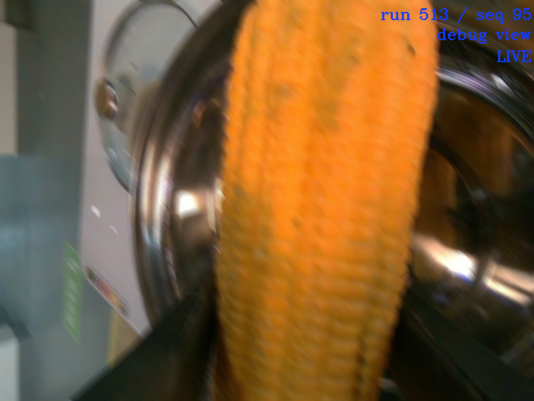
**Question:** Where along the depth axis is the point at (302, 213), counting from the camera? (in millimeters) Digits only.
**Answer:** 68

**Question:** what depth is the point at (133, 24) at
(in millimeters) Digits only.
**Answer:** 408

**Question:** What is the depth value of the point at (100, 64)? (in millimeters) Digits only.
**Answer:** 453

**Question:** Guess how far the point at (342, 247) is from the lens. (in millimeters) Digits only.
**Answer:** 68

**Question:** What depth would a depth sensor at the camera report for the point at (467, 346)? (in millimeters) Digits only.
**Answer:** 67

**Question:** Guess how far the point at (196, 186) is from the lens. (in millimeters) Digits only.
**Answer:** 210

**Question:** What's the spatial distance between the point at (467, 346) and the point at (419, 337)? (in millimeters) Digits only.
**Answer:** 9

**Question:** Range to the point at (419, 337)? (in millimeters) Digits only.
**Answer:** 70

